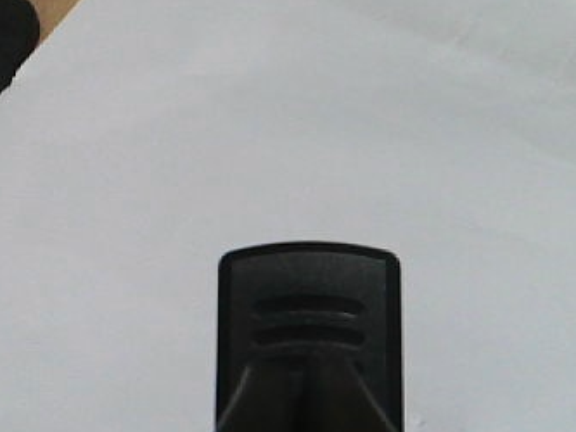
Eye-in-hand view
Seen from the camera, the paper near (490, 173) lies at a depth of twenty-six centimetres.
Along the camera's viewing axis, point (377, 370) is fourteen centimetres out.
The distance from the camera to point (448, 232) is twenty-five centimetres.
Along the camera's viewing axis, point (61, 49) is thirty centimetres out.
